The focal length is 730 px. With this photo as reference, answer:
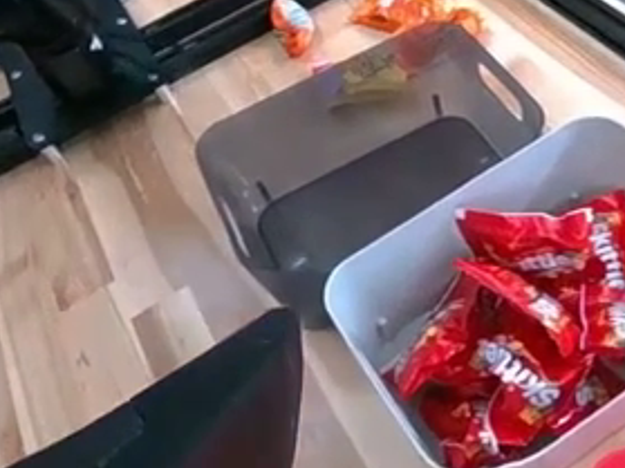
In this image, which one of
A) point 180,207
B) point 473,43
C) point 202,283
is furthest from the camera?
point 180,207

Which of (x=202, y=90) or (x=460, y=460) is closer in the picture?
(x=460, y=460)

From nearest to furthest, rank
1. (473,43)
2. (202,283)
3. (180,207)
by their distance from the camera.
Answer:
(473,43), (202,283), (180,207)

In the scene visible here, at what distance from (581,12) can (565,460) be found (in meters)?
0.37

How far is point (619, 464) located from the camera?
0.30 m

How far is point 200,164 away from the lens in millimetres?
474

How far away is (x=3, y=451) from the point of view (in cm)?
48.8

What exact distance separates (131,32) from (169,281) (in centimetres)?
27.4

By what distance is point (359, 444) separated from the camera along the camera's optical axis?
0.41 metres

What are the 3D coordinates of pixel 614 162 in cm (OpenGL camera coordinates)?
(17.8, 4.2, -40.7)

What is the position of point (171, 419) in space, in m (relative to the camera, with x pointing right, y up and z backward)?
(-0.013, -0.018, -0.073)

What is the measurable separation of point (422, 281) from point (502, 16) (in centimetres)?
29.0

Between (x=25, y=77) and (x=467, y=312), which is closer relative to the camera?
(x=467, y=312)

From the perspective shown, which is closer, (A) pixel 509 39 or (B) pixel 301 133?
(B) pixel 301 133

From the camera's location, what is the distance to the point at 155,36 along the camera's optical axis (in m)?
0.69

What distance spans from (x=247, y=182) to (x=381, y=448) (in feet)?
0.69

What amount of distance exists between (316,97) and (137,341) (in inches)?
8.12

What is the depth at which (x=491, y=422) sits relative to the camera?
1.165ft

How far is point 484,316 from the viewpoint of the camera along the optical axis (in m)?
0.38

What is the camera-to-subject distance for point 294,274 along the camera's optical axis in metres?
0.41

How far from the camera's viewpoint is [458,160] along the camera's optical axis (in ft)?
1.69

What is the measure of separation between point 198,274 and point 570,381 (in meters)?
0.28

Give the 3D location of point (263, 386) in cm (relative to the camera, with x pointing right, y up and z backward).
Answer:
(-0.5, -1.7, -8.6)
